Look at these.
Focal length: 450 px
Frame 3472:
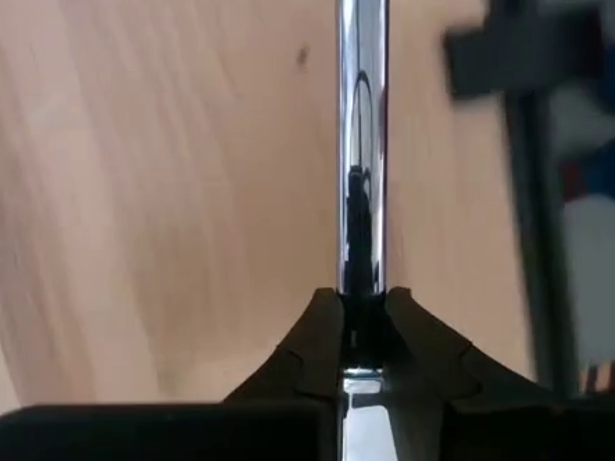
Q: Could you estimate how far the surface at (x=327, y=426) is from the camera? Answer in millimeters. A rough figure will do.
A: roughly 42 millimetres
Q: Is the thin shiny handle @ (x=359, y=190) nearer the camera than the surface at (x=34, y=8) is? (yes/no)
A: yes
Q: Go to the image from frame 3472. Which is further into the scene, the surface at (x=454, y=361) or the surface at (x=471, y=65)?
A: the surface at (x=471, y=65)
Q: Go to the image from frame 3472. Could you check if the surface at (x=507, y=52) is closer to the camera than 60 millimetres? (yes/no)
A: no
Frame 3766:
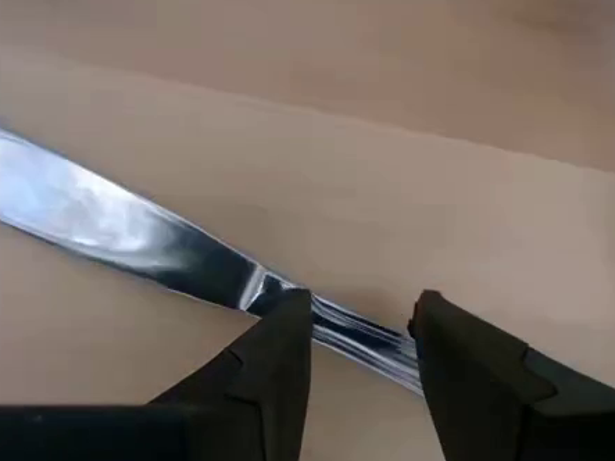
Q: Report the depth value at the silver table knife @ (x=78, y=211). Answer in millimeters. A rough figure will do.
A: roughly 100 millimetres
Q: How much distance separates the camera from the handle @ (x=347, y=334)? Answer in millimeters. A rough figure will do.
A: roughly 107 millimetres
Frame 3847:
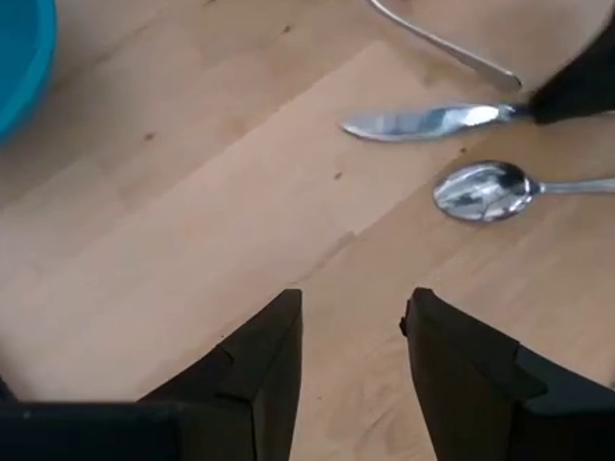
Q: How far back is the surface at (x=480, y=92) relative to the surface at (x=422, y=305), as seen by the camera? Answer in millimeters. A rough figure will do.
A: roughly 201 millimetres
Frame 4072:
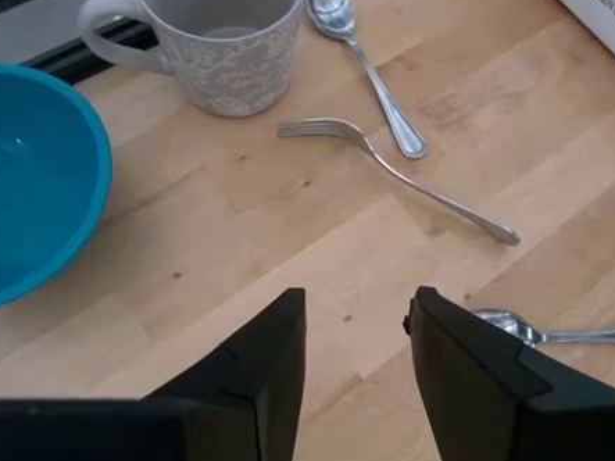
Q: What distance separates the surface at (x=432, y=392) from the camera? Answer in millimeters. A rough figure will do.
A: roughly 91 millimetres
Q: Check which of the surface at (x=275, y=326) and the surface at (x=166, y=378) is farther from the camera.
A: the surface at (x=166, y=378)
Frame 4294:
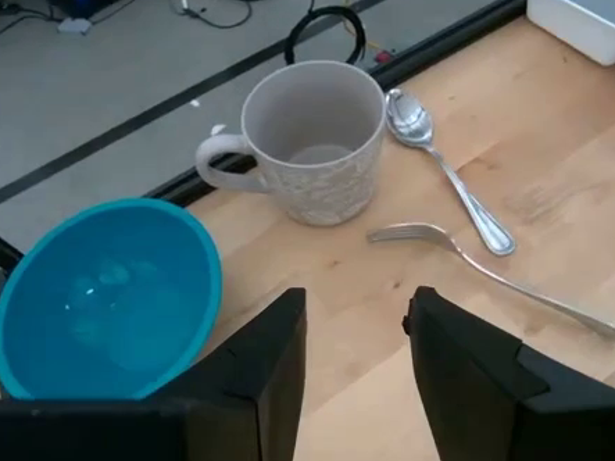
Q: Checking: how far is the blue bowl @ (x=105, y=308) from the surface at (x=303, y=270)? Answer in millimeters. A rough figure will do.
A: roughly 154 millimetres
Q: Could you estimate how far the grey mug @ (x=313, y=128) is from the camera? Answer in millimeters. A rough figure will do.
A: roughly 381 millimetres
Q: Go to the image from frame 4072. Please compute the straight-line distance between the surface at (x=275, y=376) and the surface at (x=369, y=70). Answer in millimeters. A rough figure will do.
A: roughly 335 millimetres
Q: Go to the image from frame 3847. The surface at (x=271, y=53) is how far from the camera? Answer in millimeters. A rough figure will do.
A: roughly 291 millimetres
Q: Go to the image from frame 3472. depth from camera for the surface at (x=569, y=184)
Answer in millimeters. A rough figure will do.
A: roughly 164 millimetres
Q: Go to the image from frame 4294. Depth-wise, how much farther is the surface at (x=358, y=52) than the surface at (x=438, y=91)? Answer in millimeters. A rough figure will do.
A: roughly 1145 millimetres
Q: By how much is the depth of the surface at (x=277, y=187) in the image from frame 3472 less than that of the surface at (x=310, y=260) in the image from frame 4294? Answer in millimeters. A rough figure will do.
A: 211 millimetres
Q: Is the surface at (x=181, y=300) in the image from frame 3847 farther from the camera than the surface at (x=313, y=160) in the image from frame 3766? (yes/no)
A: yes
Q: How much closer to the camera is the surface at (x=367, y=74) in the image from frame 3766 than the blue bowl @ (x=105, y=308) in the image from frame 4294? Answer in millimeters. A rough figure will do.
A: 237 millimetres
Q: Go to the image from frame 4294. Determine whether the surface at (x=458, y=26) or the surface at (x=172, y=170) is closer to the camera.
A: the surface at (x=458, y=26)
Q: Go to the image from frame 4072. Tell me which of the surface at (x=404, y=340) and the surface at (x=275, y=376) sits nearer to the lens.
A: the surface at (x=275, y=376)
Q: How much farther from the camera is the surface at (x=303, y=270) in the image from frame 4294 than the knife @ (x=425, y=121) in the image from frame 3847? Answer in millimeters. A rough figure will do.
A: 67 millimetres
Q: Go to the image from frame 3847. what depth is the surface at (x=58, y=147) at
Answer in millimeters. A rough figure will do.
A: roughly 274 millimetres
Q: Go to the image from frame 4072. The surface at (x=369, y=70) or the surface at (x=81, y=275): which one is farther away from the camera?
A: the surface at (x=369, y=70)
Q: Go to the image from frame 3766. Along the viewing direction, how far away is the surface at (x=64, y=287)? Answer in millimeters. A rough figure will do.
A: roughly 99 millimetres
